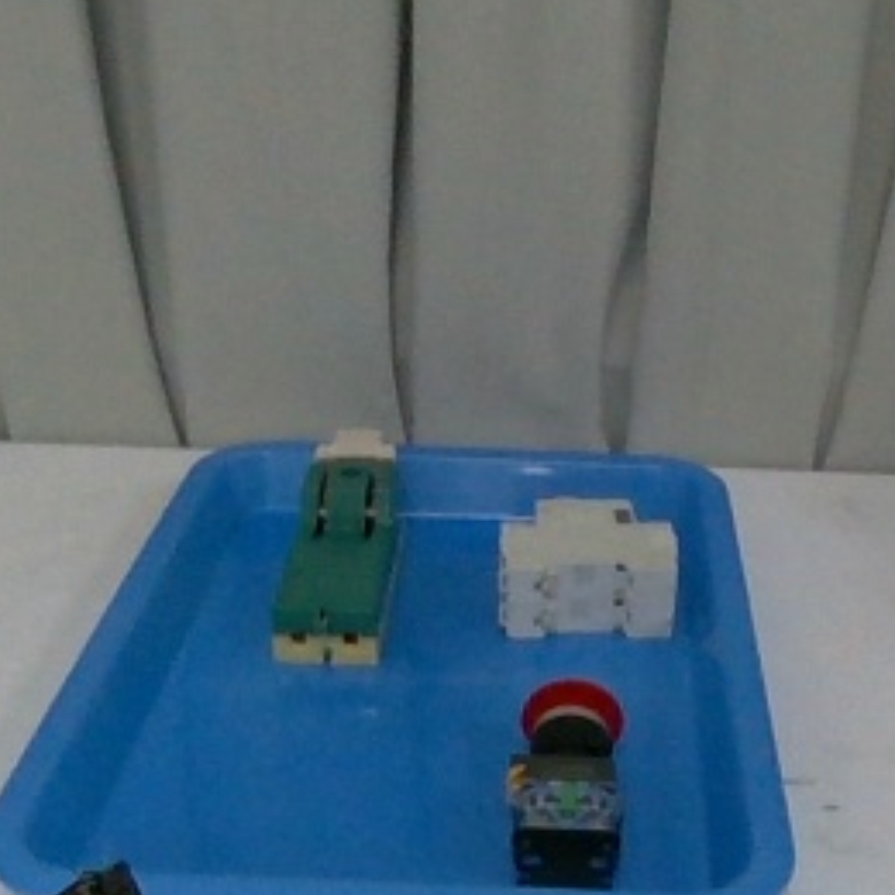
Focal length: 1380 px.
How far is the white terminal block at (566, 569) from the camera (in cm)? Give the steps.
True size ≈ 7.5 cm
Edge pixels: (500, 569), (676, 569)
Size in pixels = 676 - 500 = 176 px
Distance = focal length × true size / size in pixels = 1380 × 7.5 / 176 = 58.8 cm
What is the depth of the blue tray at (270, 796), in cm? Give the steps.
True size ≈ 26.1 cm
Edge pixels: (74, 672), (765, 705)
Size in pixels = √((765 - 74)² + (705 - 672)²) = 692 px
Distance = focal length × true size / size in pixels = 1380 × 26.1 / 692 = 52.0 cm
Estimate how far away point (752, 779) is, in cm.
47.9
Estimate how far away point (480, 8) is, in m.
0.61
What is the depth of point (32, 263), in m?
0.67
